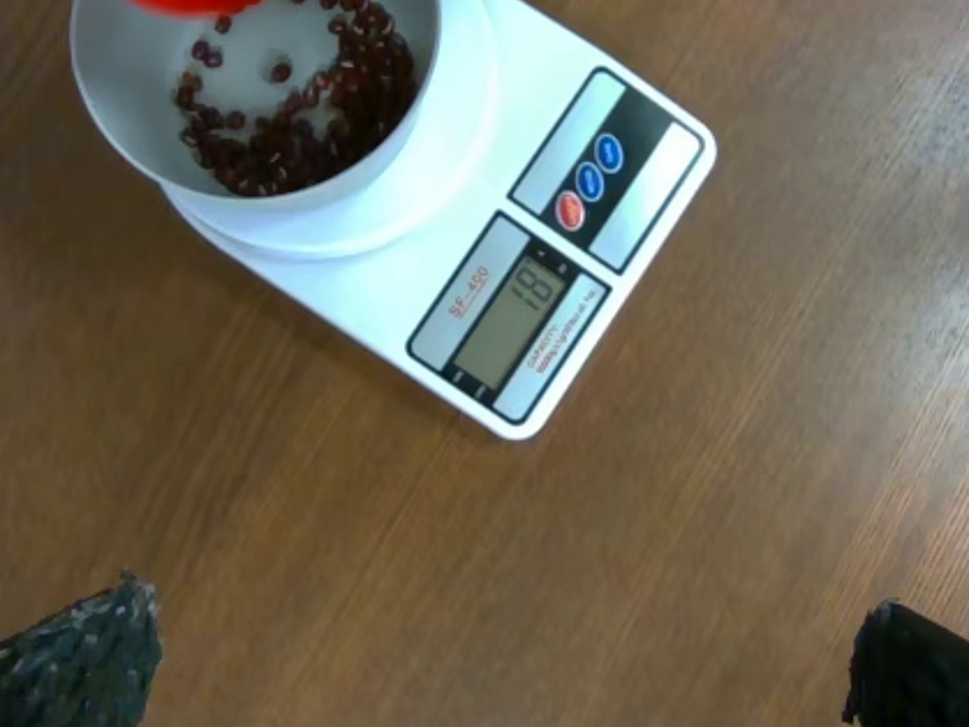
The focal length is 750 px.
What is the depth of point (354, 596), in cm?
30.4
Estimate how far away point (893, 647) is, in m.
0.091
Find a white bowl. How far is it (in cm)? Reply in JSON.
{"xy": [128, 40], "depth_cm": 25.9}
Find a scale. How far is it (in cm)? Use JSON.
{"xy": [477, 269], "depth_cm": 29.7}
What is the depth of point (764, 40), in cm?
33.0
